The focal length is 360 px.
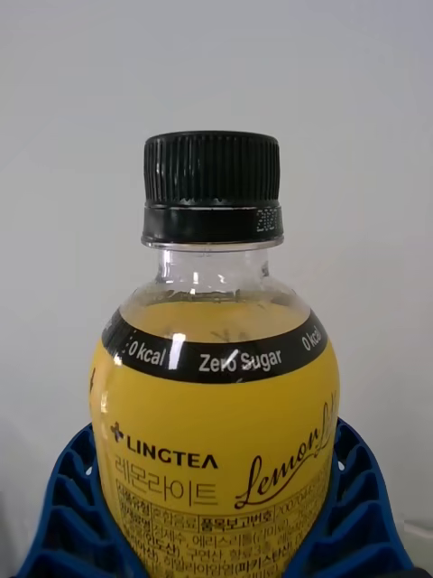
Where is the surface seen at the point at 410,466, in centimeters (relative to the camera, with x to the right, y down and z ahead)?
(12.2, 11.0, 21.8)

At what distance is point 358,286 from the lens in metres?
0.203

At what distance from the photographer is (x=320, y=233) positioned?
8.12 inches

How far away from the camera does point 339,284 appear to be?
8.19 inches

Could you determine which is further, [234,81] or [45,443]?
[45,443]

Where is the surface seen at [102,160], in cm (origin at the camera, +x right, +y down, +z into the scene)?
(-9.0, -10.4, 28.1)

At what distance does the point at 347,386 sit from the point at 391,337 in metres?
0.042

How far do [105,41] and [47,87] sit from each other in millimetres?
70

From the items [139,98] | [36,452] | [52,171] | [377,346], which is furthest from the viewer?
[36,452]

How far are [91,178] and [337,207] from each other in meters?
0.202

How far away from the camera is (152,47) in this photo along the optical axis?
0.228 m

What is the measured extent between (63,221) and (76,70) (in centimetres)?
12.3

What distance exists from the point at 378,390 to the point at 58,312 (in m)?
0.299

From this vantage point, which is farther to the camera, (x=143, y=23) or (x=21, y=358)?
(x=21, y=358)

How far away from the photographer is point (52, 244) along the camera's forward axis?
0.337 metres

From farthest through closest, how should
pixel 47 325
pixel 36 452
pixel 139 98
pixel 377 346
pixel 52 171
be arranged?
pixel 36 452, pixel 47 325, pixel 52 171, pixel 139 98, pixel 377 346

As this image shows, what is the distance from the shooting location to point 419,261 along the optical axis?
188 millimetres

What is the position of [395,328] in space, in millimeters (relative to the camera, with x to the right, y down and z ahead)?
(103, 22, 200)

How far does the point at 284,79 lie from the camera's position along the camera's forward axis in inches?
7.68

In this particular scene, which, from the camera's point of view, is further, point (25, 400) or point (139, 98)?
point (25, 400)

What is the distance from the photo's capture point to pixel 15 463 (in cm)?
47.2

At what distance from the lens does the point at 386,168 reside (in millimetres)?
183

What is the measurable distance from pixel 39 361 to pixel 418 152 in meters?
0.395
